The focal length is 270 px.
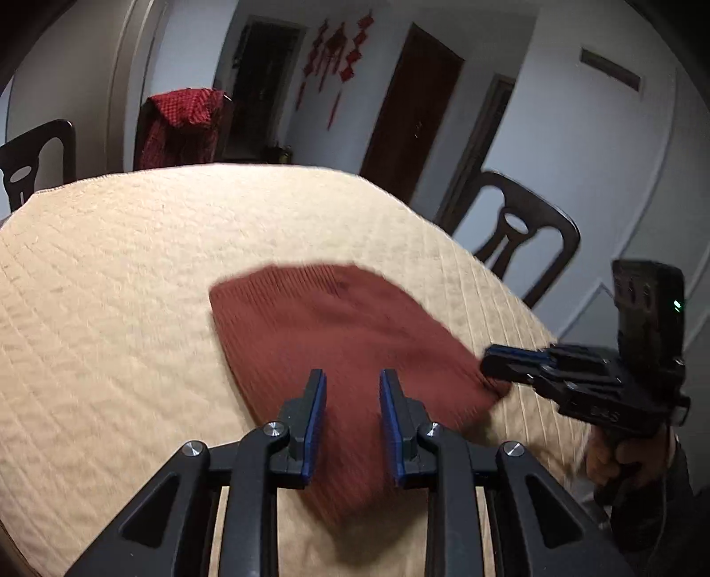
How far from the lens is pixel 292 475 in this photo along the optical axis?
0.064 meters

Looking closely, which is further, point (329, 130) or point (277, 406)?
point (329, 130)

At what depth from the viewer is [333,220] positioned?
0.425 metres

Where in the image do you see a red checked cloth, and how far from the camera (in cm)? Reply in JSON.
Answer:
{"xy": [182, 120], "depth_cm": 64.0}

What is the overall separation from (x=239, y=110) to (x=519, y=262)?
3613 mm

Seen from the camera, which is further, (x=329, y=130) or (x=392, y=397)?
(x=329, y=130)

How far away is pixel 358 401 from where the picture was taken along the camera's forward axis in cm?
14.0

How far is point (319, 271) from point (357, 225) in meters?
0.220

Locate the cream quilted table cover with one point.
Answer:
[111, 275]

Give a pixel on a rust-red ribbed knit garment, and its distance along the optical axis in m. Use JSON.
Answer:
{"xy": [337, 337], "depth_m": 0.192}

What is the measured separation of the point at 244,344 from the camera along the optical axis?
175 millimetres

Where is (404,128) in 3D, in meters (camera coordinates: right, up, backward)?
(0.540, 1.794, -2.308)

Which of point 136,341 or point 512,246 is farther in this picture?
point 512,246

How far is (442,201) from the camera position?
2.773m

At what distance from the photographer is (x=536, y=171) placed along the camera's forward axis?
1.064 m

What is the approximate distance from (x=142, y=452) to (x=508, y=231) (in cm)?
88.1

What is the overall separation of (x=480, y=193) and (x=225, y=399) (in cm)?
87.1

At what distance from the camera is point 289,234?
35.6cm

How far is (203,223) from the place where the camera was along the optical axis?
1.059ft

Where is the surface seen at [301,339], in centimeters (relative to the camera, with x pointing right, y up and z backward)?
(-3.4, -2.3, -18.5)
